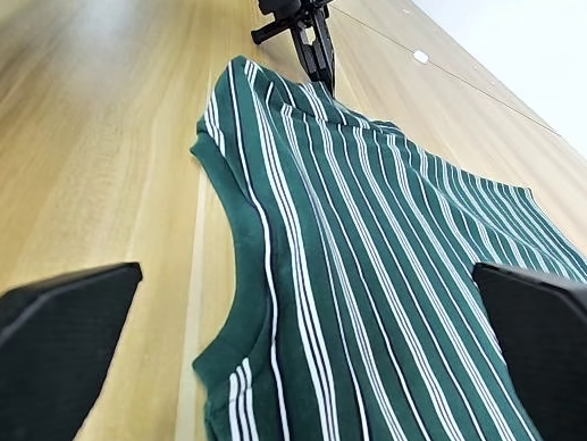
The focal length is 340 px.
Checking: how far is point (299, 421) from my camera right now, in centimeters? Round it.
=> 14
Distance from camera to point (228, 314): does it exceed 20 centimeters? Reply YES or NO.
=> NO
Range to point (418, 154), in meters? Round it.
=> 0.37
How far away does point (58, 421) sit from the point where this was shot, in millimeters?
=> 57
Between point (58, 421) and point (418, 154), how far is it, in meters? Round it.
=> 0.37
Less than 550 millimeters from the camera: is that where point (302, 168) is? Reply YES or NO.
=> YES
